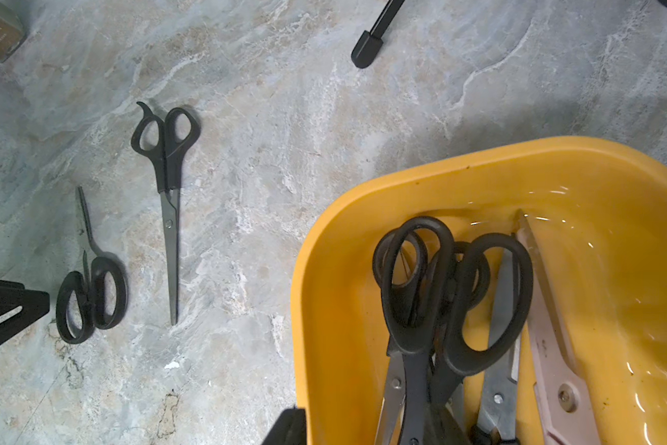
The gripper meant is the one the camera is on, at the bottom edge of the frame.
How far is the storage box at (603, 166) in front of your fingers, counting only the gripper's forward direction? Something like 7cm.
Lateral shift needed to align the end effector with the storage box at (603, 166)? For the storage box at (603, 166): 10cm to the right.
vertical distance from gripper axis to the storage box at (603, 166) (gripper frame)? Approximately 5cm up.
